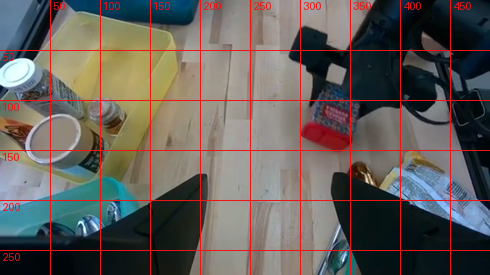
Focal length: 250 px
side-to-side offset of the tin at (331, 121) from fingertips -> right 4.0 inches
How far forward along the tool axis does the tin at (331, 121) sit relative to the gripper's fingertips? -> 8.9 inches
